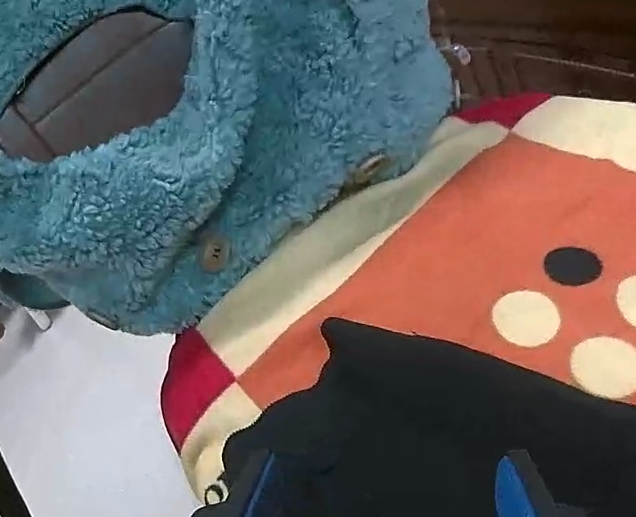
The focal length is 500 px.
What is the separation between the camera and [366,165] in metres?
0.318

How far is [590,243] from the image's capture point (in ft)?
0.786

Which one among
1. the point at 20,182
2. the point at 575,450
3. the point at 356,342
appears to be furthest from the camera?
the point at 20,182

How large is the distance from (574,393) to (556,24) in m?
0.750

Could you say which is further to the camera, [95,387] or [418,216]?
[95,387]

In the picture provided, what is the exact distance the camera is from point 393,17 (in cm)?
30.3

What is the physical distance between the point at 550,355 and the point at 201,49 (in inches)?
10.67

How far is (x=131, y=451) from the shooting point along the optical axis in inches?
42.97

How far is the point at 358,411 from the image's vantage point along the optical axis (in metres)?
0.216

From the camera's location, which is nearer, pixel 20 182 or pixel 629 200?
pixel 629 200

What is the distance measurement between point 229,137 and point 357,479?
0.698 ft

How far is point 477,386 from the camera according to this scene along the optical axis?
19.0cm

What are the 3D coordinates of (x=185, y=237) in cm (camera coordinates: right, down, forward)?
(-8.6, -1.5, 31.7)

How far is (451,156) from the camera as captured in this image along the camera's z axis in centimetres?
34.9

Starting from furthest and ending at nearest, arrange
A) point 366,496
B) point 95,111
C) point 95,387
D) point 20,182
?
point 95,387
point 95,111
point 20,182
point 366,496

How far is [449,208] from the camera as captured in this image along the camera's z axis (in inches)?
12.28

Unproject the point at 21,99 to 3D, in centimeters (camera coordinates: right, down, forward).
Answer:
(-22.0, -12.4, 30.9)

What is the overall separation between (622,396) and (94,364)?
154.3 cm

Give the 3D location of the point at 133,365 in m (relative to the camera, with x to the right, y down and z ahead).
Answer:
(-0.530, 0.286, 1.327)

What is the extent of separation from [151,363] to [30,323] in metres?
1.070

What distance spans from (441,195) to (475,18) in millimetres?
707

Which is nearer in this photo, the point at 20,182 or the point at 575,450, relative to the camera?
the point at 575,450

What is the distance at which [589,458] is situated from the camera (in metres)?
0.146
